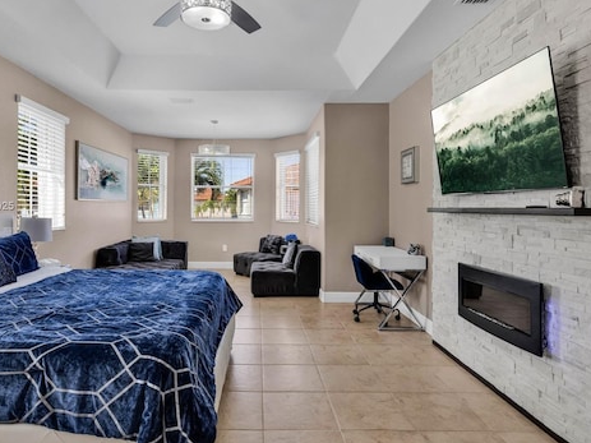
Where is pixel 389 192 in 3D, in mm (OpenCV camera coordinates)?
(1256, -408, 5249)

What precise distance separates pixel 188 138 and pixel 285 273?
386 cm

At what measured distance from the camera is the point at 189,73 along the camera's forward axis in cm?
431

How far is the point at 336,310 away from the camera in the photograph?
4.92m

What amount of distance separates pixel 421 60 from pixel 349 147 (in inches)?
66.1

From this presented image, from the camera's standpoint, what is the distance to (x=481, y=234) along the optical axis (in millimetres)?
3088

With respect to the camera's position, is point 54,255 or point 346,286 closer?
point 54,255

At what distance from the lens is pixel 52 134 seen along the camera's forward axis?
4189 mm

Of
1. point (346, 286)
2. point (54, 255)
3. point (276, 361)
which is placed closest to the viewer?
point (276, 361)

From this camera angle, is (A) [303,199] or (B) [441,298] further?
(A) [303,199]

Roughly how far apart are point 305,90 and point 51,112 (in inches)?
117

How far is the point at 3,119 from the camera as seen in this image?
3.28 meters

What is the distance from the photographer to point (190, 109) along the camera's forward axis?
526cm

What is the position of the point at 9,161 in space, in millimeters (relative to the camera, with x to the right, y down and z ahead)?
(-2803, -588, 3407)

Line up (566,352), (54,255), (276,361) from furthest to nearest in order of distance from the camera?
(54,255), (276,361), (566,352)

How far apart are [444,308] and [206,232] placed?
5346 mm

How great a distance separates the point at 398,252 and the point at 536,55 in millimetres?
2720

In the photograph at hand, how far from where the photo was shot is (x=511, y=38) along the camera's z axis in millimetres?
2694

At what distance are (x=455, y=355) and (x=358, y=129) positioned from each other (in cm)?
303

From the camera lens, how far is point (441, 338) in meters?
3.74

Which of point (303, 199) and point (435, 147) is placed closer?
point (435, 147)

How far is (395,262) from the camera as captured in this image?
4.10 m

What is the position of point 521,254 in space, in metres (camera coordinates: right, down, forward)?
(1.48, 0.21, 2.66)
